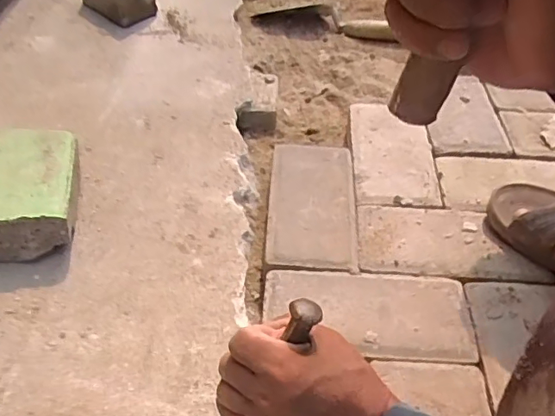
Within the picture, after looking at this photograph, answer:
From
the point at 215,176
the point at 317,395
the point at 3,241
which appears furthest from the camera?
the point at 215,176

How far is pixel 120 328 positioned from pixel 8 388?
109 mm

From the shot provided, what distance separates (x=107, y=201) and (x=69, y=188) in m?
0.07

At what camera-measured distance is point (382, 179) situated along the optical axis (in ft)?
2.27

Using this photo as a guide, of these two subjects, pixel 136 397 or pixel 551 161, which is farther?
pixel 551 161

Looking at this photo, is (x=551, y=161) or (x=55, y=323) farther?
(x=551, y=161)

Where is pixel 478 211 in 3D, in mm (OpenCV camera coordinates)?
(243, 6, 653)

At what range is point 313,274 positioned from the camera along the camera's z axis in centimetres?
57.4

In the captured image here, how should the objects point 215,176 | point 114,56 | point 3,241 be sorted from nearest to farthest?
point 3,241 → point 215,176 → point 114,56

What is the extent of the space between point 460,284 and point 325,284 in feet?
0.47

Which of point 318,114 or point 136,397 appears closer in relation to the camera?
point 136,397

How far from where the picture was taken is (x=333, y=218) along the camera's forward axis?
0.64m

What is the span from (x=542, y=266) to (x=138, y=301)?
0.43 metres

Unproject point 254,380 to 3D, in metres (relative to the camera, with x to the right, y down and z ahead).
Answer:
(-0.017, 0.125, 0.373)

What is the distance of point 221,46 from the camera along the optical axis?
90.1 centimetres

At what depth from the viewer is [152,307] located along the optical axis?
0.52 meters

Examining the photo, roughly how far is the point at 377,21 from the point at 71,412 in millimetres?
933

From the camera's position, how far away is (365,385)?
0.37 meters

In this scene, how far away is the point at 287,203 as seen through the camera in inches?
25.27

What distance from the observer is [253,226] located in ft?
2.23

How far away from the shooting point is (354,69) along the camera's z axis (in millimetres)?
1015

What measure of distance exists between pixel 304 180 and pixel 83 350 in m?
0.34

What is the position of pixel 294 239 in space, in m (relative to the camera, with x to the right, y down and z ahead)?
(0.018, 0.037, 0.598)
